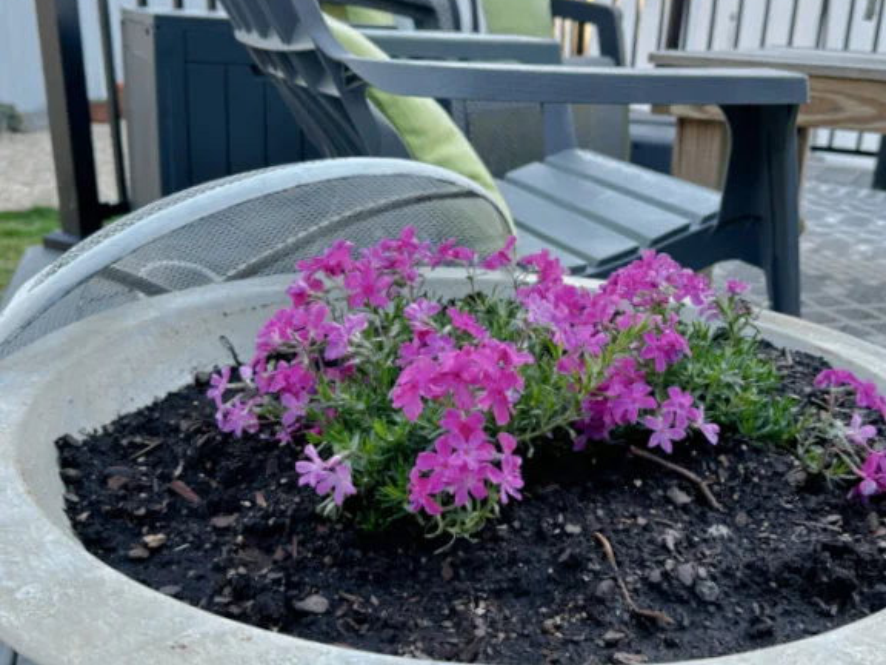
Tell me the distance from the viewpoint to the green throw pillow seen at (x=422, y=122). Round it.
174 centimeters
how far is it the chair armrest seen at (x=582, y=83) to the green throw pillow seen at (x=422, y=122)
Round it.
29 centimeters
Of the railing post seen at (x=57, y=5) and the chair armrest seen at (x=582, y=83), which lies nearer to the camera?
The chair armrest
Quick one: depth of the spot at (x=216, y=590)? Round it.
99 centimeters
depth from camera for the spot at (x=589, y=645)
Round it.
96 centimeters
